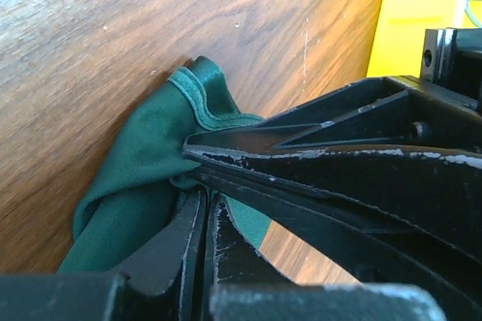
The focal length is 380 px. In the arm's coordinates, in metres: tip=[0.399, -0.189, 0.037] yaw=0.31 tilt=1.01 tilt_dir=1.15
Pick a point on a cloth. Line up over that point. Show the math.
Cloth: at (127, 206)
Spot straight below the gripper: (168, 188)
Offset right in the picture ≈ -0.028 m
Offset up in the picture ≈ 0.002 m
Picture right, in the arm's axes = (cos(yaw), sin(yaw)) = (cos(0.31), sin(0.31)) = (0.952, 0.305)
Picture up, in the arm's axes = (-sin(yaw), cos(yaw)) = (-0.305, 0.952)
Move = offset right × picture right + offset up × picture up = -0.028 × (0.952, 0.305) + 0.002 × (-0.305, 0.952) = (-0.027, -0.007) m
New position = tip + move = (0.399, -0.189) + (-0.027, -0.007) = (0.372, -0.196) m
Length of the move = √((-0.027)² + (-0.007)²) = 0.028 m
Already lined up (within 0.02 m)? 0.028 ≥ 0.02, so no
